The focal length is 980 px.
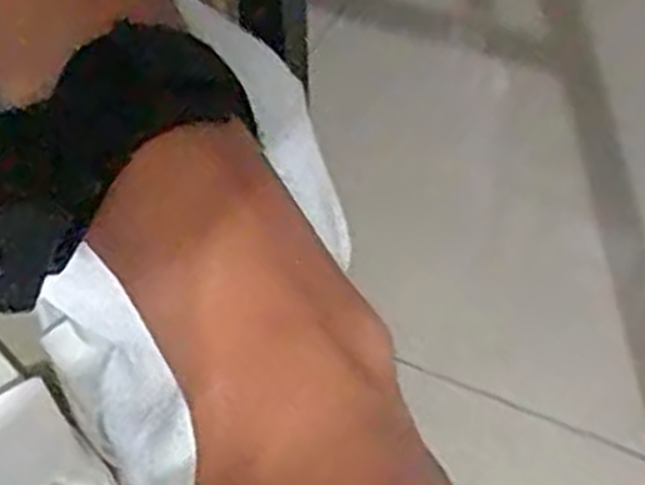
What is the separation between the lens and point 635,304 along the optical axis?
2.823ft

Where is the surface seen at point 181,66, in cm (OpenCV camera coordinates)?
(-3.7, -4.7, 25.6)

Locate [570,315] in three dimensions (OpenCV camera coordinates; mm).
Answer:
(219, 64, 881)

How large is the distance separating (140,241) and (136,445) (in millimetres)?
245

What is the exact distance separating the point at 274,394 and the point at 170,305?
4.2 centimetres

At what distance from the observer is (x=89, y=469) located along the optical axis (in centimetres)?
77.5

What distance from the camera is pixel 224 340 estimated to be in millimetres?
220

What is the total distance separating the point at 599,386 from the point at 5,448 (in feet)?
1.64

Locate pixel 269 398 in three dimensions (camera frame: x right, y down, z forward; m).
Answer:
(-0.012, 0.033, 0.211)

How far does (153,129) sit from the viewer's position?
0.816ft

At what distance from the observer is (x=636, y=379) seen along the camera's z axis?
85.3 centimetres

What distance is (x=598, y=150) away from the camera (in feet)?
3.56

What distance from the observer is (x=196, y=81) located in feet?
0.85

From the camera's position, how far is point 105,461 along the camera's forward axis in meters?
0.80

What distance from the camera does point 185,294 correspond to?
0.23 metres
